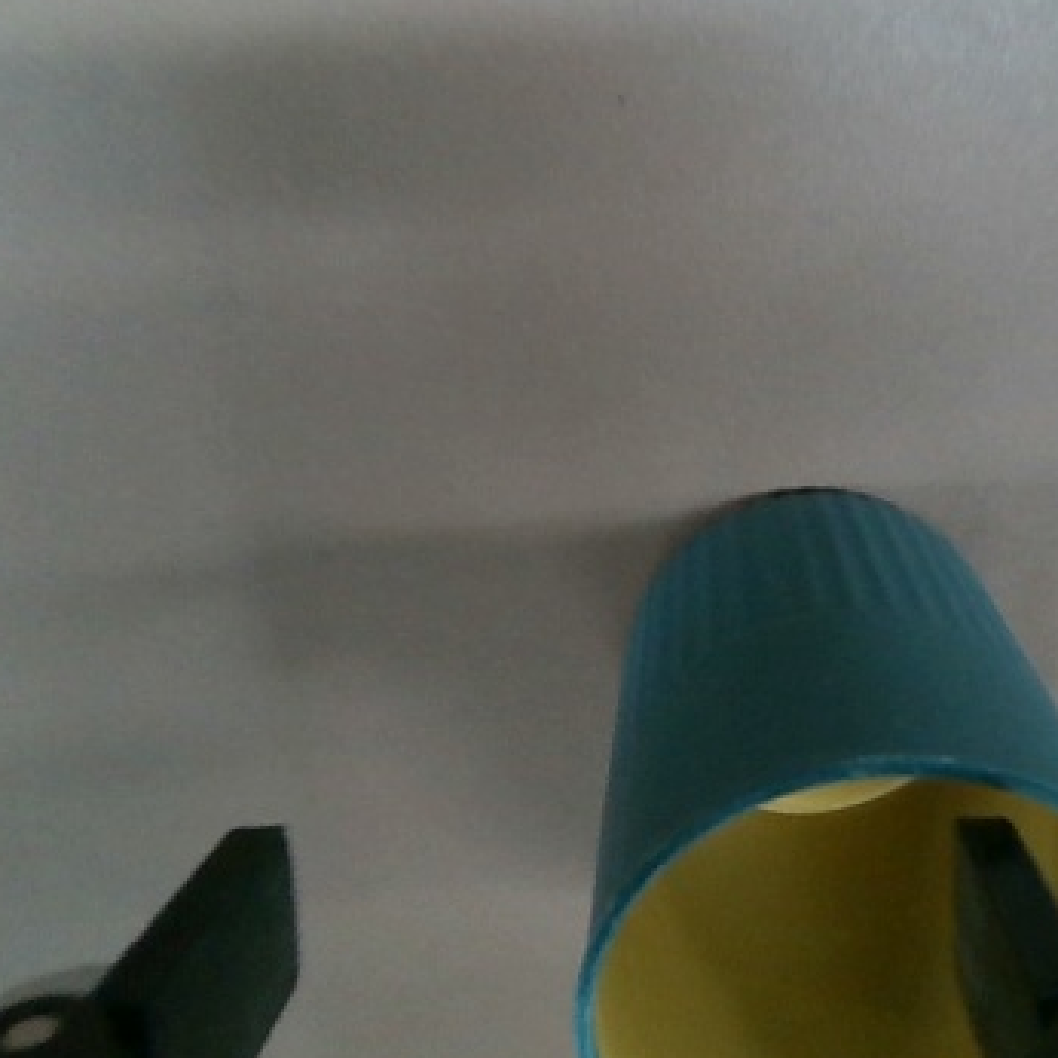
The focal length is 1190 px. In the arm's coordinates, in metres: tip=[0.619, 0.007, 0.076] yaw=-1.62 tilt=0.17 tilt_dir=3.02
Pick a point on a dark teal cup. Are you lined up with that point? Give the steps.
Dark teal cup: at (833, 662)
Spot straight below the gripper: (623, 848)
Gap right in the image ≈ 0.029 m
Gap up in the image ≈ 0.021 m
Image right, in the arm's axes = (cos(yaw), sin(yaw)) = (cos(-1.62), sin(-1.62)) = (-0.049, -0.999)
Image up, in the arm's axes = (-sin(yaw), cos(yaw)) = (0.999, -0.049)
Move = gap right · image right + gap up · image up = 0.029 · (-0.049, -0.999) + 0.021 · (0.999, -0.049) = (0.020, -0.030) m
Goal = tip + move = (0.619, 0.007) + (0.020, -0.030) = (0.639, -0.023) m
Length of the move = √(0.020² + (-0.030)²) = 0.036 m
Lined up (within 0.02 m)? 0.036 ≥ 0.02, so no
